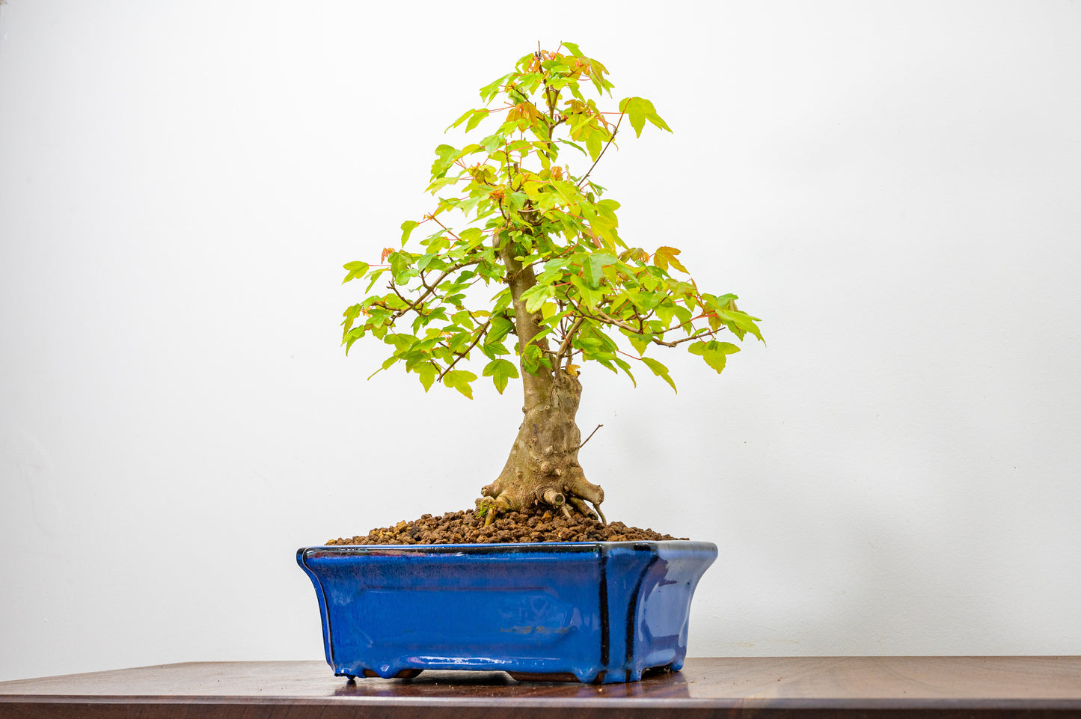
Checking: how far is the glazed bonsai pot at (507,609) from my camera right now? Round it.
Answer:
72 cm.
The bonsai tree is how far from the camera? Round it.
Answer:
87 cm.
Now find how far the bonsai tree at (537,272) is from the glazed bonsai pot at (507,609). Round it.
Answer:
25 cm.
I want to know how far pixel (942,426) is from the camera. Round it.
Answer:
94 cm.
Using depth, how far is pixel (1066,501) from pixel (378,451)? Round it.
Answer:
54 cm.
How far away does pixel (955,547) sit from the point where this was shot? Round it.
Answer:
93 cm.
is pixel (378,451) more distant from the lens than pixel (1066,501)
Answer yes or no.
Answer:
Yes.
